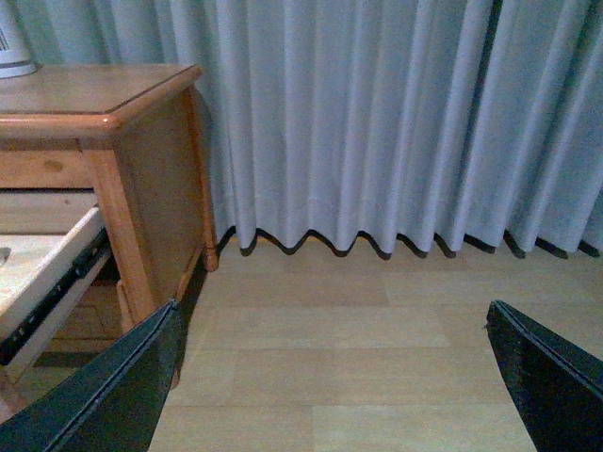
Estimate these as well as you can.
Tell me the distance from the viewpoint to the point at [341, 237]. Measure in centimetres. 102.9 centimetres
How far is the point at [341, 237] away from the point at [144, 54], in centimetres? 64.1 centimetres
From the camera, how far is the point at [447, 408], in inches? 26.0 inches
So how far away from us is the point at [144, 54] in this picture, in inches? 31.5 inches
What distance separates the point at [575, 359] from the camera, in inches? 3.0 inches
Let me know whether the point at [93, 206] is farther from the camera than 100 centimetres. Nope
